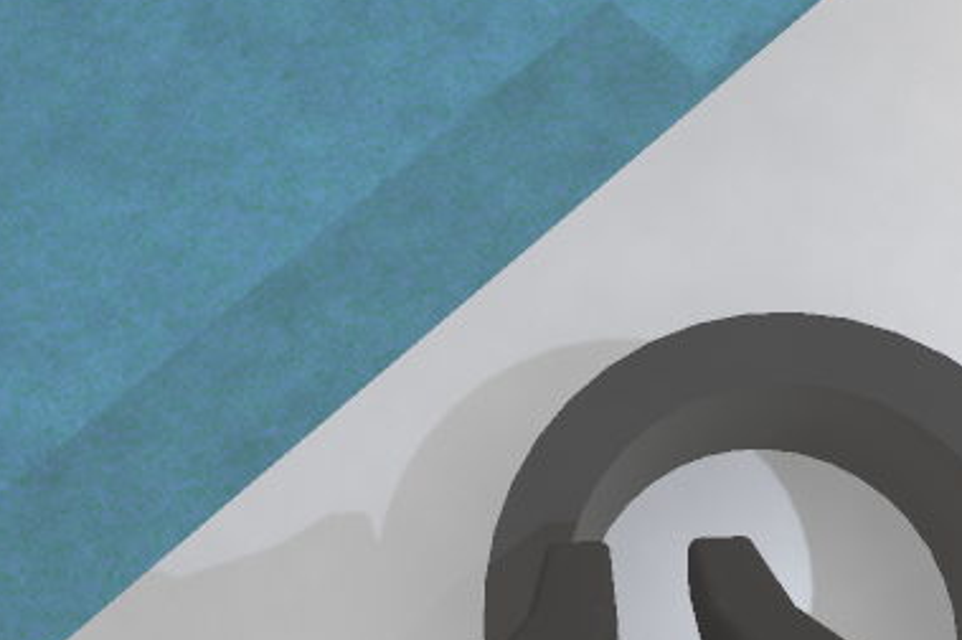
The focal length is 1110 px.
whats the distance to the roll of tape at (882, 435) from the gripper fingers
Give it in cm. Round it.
7
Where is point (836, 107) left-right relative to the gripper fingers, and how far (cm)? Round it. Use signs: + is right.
5
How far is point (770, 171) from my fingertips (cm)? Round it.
14
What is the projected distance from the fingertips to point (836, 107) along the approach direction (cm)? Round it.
13
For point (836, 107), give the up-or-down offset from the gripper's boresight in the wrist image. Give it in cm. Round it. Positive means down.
-6
